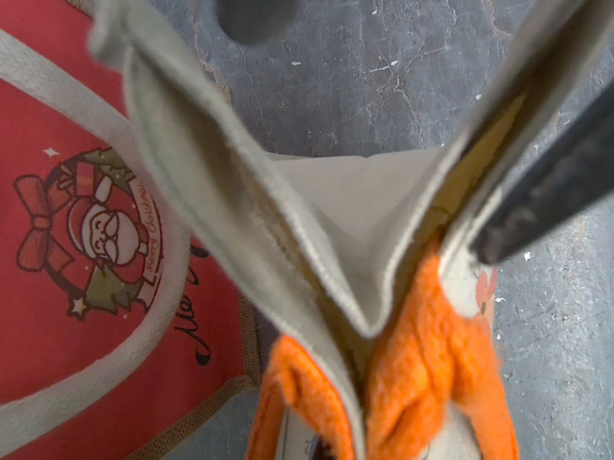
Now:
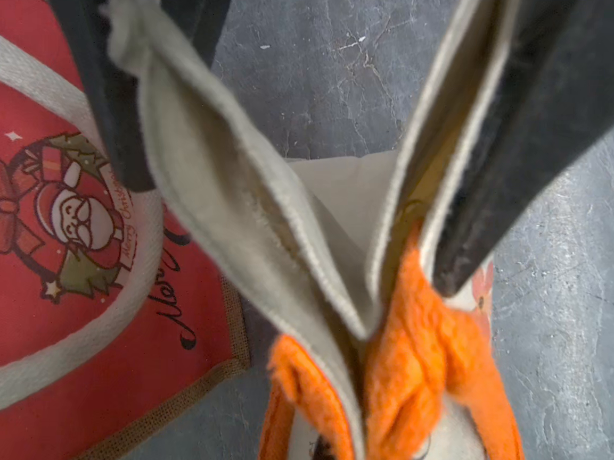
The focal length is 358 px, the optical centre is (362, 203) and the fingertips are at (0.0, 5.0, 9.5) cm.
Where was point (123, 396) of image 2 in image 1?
[140, 414]
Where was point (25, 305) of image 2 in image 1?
[53, 323]
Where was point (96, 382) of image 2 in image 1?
[116, 401]
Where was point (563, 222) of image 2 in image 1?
[588, 266]
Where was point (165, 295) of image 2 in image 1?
[184, 309]
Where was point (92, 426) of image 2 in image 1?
[111, 447]
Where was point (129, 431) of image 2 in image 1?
[144, 451]
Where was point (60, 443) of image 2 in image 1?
out of view
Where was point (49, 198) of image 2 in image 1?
[80, 214]
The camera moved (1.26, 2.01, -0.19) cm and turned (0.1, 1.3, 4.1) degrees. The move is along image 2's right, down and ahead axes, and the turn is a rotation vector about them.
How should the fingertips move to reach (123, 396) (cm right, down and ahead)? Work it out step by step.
Same point in image 1: (140, 414)
Lens distortion: small
Corrected for the turn = (140, 414) rotated by (-0.1, -1.3, -4.1) degrees = (144, 434)
Parallax in y = 434 - 396 = 38 px
Pixels from centre = 434 - 203 = 231 px
Depth = (focal length × move down - pixels from centre × move ahead) / parallax = (358 × 2.01 - 231 × (-0.19)) / 38 = (719.58 - (-43.89)) / 38 = 763.47 / 38 = 20.1 cm
Right of the camera ≈ -13.5 cm
Down from the camera ≈ 10.2 cm
From the fingertips = (right, down, depth) - fingertips = (-13.5, 10.2, 20.1) - (0.0, 5.0, 9.5) = (-13.5, 5.2, 10.6) cm
Would closing now pinch that exact spot? no
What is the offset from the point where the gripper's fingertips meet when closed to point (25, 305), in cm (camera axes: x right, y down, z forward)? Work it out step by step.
Same point in image 1: (53, 323)
Lens distortion: small
Corrected for the turn = (53, 323) rotated by (-0.1, -1.3, -4.1) degrees = (48, 349)
Parallax in y = 349 - 305 = 44 px
Pixels from centre = 349 - 203 = 146 px
Depth = (focal length × move down - pixels from centre × move ahead) / parallax = (358 × 2.01 - 146 × (-0.19)) / 44 = (719.58 - (-27.74)) / 44 = 747.32 / 44 = 17.0 cm
Right of the camera ≈ -16.0 cm
Down from the camera ≈ 4.5 cm
From the fingertips = (right, down, depth) - fingertips = (-16.0, 4.5, 17.0) - (0.0, 5.0, 9.5) = (-16.0, -0.5, 7.5) cm
Would closing now pinch that exact spot? no
